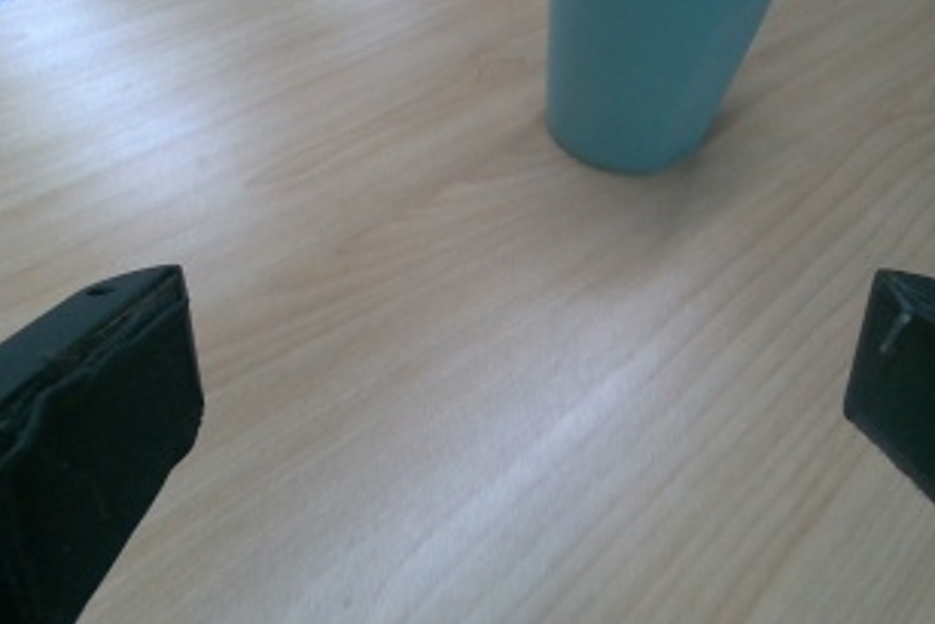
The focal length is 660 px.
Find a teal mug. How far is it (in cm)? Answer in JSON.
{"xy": [659, 1], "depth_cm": 22.2}
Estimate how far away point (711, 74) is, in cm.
25.2
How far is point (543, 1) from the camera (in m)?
0.379
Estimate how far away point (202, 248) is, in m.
0.252
